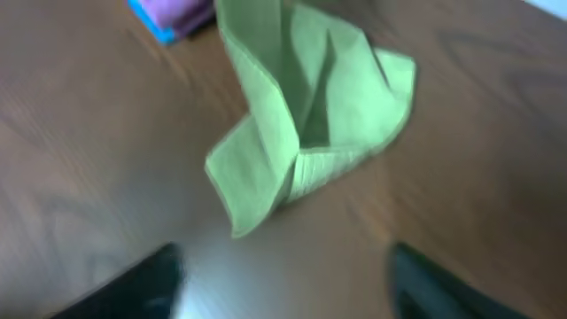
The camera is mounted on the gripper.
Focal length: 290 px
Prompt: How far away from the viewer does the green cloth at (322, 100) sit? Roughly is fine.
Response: 317mm

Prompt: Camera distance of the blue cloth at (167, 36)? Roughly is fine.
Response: 374mm

